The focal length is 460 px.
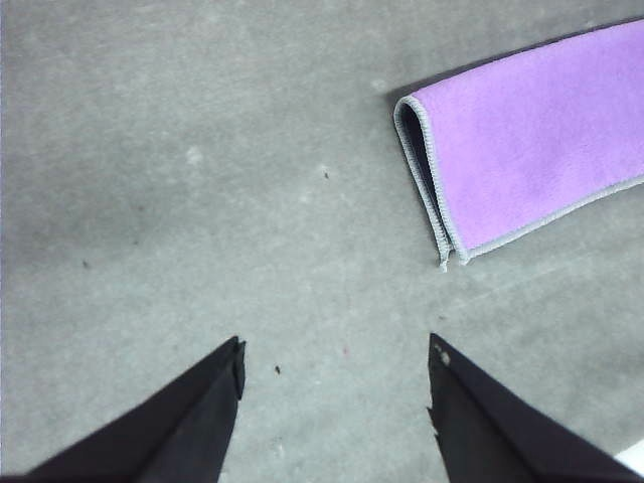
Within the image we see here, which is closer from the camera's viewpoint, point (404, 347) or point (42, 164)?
point (42, 164)

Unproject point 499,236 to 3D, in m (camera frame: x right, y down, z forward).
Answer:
(0.110, -0.003, 0.308)

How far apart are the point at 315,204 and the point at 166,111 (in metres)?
0.10

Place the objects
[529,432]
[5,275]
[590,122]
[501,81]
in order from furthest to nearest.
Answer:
1. [590,122]
2. [501,81]
3. [5,275]
4. [529,432]

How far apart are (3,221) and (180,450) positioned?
0.756 feet

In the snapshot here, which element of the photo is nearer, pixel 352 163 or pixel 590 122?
pixel 352 163

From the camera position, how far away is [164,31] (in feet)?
0.89

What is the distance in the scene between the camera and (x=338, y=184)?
11.58 inches

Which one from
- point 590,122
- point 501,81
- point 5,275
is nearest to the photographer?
point 5,275

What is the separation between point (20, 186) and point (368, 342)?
0.725ft

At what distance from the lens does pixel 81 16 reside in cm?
26.2

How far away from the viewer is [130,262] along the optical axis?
26.4cm

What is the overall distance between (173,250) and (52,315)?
7.2cm

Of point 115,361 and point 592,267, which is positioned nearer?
point 115,361

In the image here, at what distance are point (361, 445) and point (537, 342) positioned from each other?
0.468 ft

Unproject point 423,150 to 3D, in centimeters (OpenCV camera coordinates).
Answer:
(5.8, -6.0, 30.1)

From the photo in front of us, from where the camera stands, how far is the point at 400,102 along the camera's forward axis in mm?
290

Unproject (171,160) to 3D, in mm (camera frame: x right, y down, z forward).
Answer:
(-97, -47, 271)

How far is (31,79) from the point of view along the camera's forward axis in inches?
10.02

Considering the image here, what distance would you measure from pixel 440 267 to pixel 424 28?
0.16 metres

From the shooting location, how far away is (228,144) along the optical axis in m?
0.28

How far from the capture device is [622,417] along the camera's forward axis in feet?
1.11

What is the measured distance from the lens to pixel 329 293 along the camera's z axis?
0.954 ft
